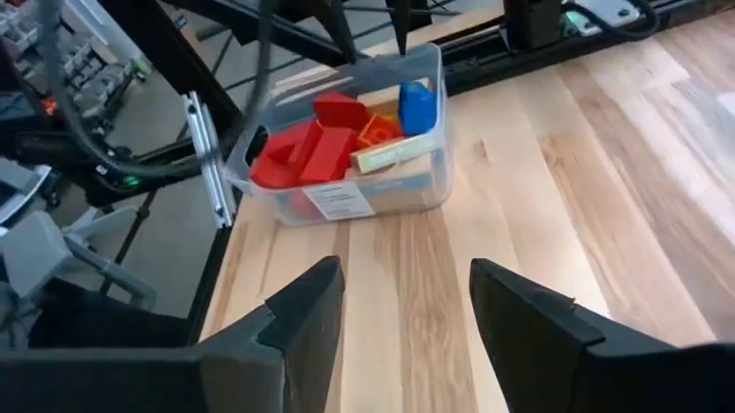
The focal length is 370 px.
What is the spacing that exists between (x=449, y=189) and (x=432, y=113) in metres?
0.067

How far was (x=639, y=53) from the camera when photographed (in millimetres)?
351

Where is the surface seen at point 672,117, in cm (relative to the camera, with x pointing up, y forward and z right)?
(7.3, 29.4, 23.7)

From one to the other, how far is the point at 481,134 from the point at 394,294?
17.8 cm

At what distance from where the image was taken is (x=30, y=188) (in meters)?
1.614

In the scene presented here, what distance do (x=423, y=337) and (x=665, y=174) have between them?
0.210 m

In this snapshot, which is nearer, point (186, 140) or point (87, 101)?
point (186, 140)

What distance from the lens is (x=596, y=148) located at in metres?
0.302

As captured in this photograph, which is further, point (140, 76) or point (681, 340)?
point (140, 76)

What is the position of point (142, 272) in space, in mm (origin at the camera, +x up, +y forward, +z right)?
(-313, 1820, -1133)

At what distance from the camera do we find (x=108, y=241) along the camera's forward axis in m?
2.118

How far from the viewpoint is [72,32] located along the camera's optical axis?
3.165m

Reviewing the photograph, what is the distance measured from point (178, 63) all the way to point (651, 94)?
1.458 feet

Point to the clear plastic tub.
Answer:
(385, 182)

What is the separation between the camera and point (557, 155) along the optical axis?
313mm

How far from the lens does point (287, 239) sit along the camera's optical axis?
0.368 m

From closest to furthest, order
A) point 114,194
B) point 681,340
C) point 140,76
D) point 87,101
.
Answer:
point 681,340 → point 114,194 → point 87,101 → point 140,76

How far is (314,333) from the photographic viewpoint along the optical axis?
76 millimetres
